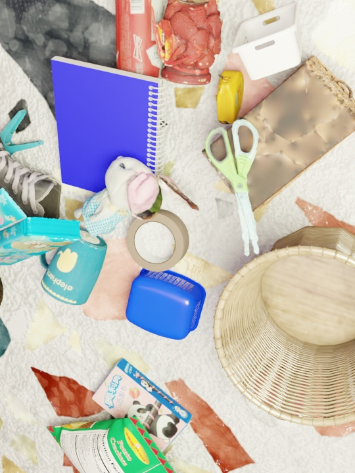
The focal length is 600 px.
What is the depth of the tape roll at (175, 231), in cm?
93.5
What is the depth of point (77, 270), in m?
0.930
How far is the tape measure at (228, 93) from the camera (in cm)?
82.7
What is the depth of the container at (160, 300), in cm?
94.5
